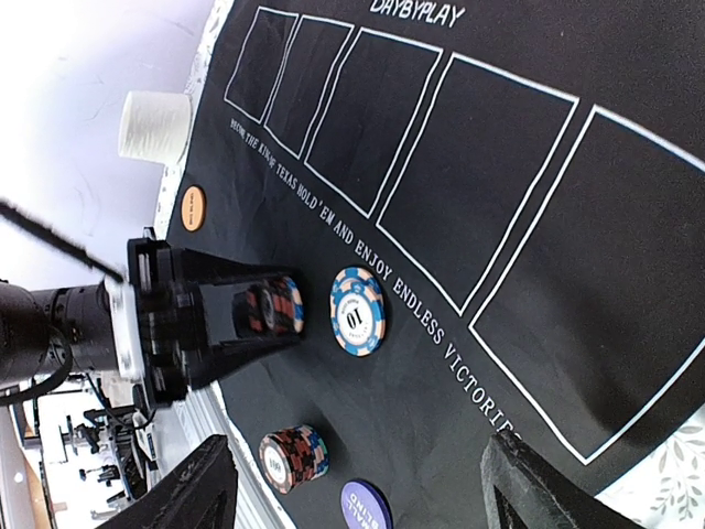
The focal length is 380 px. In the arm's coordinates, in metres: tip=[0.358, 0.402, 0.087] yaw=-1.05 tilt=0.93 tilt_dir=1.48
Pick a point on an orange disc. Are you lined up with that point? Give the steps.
Orange disc: pixel (194, 198)
Spot straight below the gripper: (484, 393)
Error right in the picture ≈ -0.329 m
Error up in the picture ≈ 0.138 m
Picture right, in the arm's axes = (cos(yaw), sin(yaw)) = (cos(-1.05), sin(-1.05)) = (0.498, -0.867)
Picture up, in the arm's axes = (-sin(yaw), cos(yaw)) = (0.867, 0.498)
Move = error right × picture right + error up × picture up = -0.329 × (0.498, -0.867) + 0.138 × (0.867, 0.498) = (-0.044, 0.354) m
New position = tip + move = (0.358, 0.402) + (-0.044, 0.354) = (0.314, 0.756) m
Distance to move = √((-0.044)² + 0.354²) = 0.357 m
Lined up (within 0.02 m)? 0.357 ≥ 0.02, so no
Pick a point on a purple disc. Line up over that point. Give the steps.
Purple disc: pixel (366, 509)
Spot straight below the gripper: (484, 393)
Error right in the picture ≈ -0.074 m
Error up in the picture ≈ -0.093 m
Picture right, in the arm's axes = (cos(yaw), sin(yaw)) = (cos(-1.05), sin(-1.05)) = (0.498, -0.867)
Picture up, in the arm's axes = (-sin(yaw), cos(yaw)) = (0.867, 0.498)
Move = error right × picture right + error up × picture up = -0.074 × (0.498, -0.867) + (-0.093) × (0.867, 0.498) = (-0.117, 0.018) m
New position = tip + move = (0.358, 0.402) + (-0.117, 0.018) = (0.241, 0.420) m
Distance to move = √((-0.117)² + 0.018²) = 0.118 m
Lined up before moving (within 0.02 m)? 0.118 ≥ 0.02, so no
